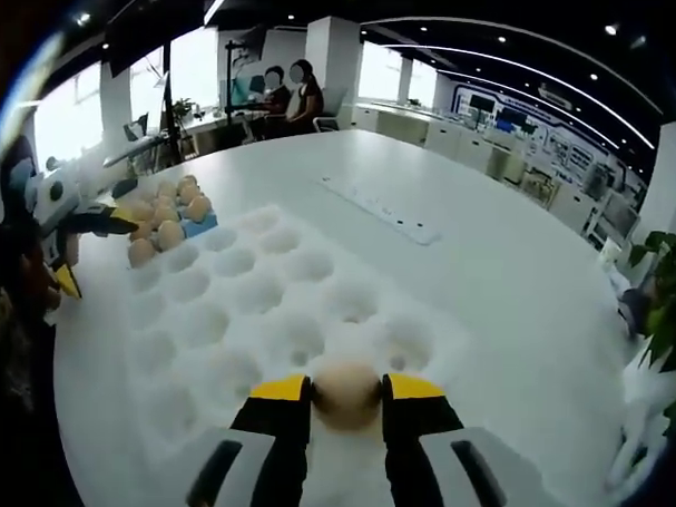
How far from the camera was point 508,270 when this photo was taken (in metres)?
0.293

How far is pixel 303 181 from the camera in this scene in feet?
1.554

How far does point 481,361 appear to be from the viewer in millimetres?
178

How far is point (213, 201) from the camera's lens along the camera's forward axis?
1.294 feet

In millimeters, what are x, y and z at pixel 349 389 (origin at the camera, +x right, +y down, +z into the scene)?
(5, 65, 99)

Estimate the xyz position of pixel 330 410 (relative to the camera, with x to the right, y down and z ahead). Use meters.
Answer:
(-0.004, 0.074, 0.094)

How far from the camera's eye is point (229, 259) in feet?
0.747

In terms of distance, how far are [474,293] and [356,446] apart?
224mm

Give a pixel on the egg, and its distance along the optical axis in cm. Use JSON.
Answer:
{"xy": [346, 391], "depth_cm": 9.8}

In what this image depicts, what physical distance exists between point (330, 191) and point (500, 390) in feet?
1.359

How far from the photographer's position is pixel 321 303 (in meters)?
0.194

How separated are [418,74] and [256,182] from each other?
289.71 inches

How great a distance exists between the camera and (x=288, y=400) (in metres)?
0.075

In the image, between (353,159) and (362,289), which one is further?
(353,159)

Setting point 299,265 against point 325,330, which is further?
point 299,265

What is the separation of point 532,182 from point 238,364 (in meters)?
5.278

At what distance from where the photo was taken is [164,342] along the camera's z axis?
147 mm

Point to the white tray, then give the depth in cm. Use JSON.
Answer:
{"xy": [247, 308], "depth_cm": 18.4}

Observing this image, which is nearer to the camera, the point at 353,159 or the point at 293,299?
the point at 293,299
